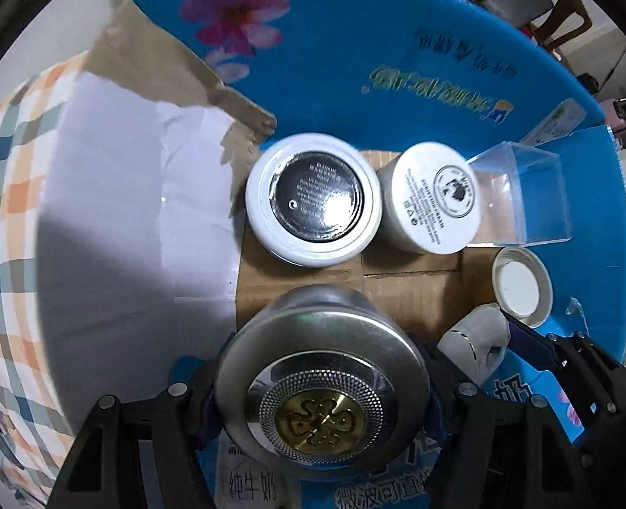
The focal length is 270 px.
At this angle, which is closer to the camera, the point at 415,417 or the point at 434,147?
the point at 415,417

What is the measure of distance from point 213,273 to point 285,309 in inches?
3.08

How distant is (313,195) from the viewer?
0.13 metres

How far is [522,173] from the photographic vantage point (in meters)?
0.17

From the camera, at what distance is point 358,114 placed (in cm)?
13.6

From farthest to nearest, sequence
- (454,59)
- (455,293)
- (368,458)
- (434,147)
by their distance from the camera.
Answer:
(455,293) → (434,147) → (454,59) → (368,458)

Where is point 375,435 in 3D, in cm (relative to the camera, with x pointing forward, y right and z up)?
(6.7, 1.9, -5.7)

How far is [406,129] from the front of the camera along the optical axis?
0.15m

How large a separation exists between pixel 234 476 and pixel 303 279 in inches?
4.56

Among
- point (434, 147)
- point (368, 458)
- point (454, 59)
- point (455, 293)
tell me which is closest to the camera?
point (368, 458)

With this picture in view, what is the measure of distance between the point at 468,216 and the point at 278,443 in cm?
14.9

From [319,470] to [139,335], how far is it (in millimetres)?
86

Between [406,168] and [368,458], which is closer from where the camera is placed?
[368,458]

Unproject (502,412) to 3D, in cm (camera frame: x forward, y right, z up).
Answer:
(5.7, 6.1, -5.0)

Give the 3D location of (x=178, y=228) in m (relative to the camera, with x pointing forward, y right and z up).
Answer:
(0.115, -0.064, 0.013)

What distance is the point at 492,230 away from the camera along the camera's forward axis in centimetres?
17.5

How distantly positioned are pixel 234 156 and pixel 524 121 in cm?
19.7

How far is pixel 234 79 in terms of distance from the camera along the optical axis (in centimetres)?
10.5

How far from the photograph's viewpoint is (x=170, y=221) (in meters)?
0.11

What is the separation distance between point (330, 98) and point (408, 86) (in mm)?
43

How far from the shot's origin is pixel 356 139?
0.16 m

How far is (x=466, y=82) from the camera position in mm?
107

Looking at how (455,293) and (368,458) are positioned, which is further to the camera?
(455,293)
